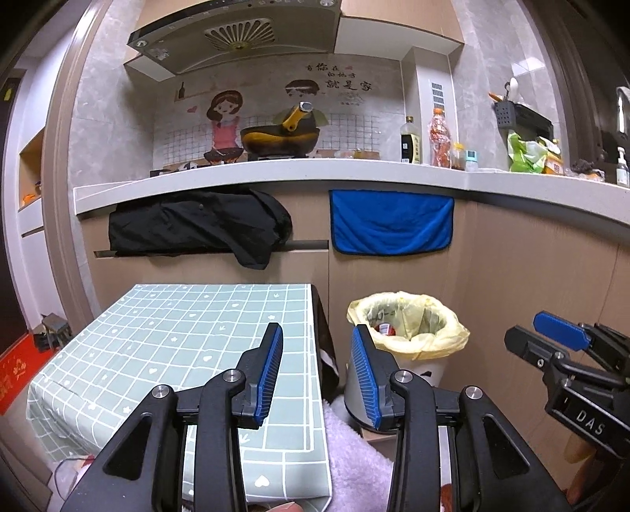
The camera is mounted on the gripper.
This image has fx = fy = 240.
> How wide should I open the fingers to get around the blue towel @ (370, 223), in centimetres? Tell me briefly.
To fit around the blue towel @ (370, 223), the fingers should spread 17.2 centimetres.
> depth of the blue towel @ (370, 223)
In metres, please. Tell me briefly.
Looking through the camera, the blue towel @ (370, 223) is about 0.618 metres away.
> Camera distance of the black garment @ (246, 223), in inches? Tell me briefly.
From the viewpoint of this photo, the black garment @ (246, 223) is 23.1 inches away.
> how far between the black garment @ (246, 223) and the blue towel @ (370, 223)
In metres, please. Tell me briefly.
The estimated distance from the blue towel @ (370, 223) to the black garment @ (246, 223) is 0.320 metres.
